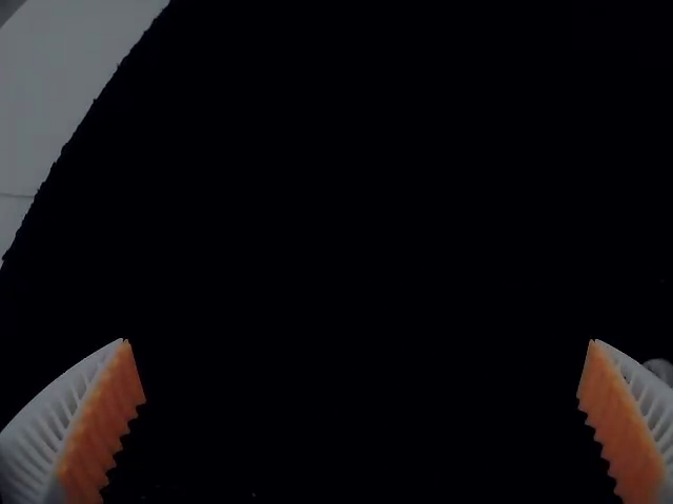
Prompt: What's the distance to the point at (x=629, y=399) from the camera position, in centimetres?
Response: It's about 9.3cm away.

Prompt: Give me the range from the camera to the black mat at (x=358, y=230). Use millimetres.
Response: I'd estimate 258mm.

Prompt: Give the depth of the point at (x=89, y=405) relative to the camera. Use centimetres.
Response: Roughly 8.8cm from the viewpoint.

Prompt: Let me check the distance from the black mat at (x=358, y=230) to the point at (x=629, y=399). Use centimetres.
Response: approx 17.8cm

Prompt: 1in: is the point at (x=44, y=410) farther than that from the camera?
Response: yes

